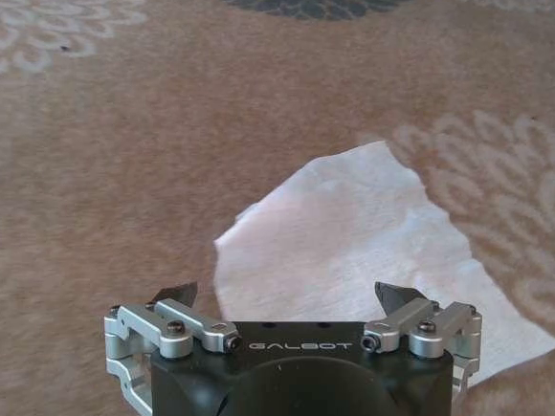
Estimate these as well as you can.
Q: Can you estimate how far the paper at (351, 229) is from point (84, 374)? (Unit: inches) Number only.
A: 7.8
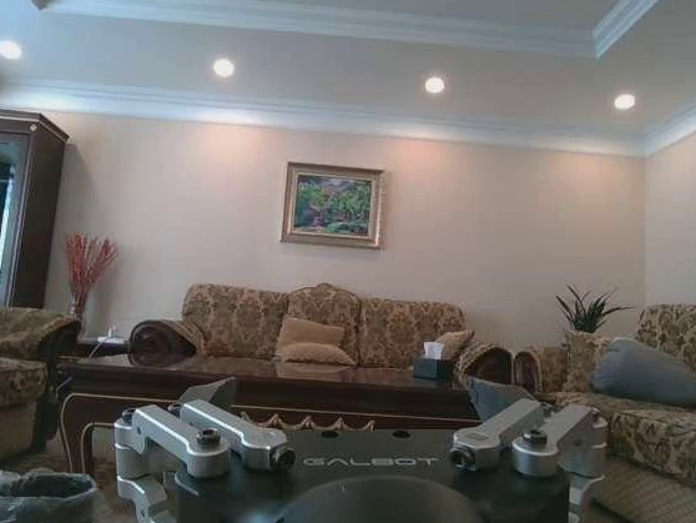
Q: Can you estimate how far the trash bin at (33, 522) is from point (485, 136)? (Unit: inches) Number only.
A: 154.5
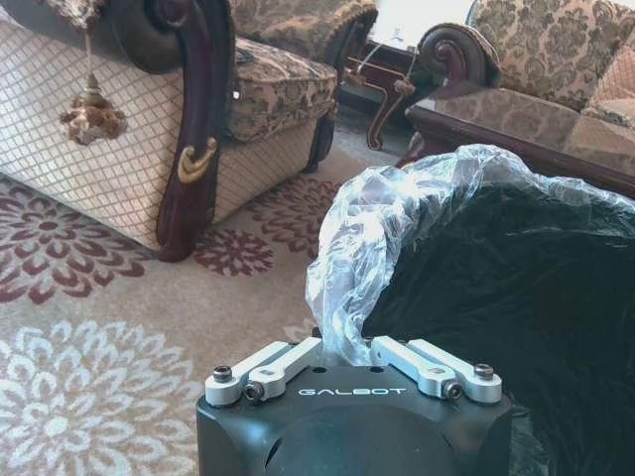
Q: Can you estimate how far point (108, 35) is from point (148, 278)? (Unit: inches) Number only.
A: 20.2
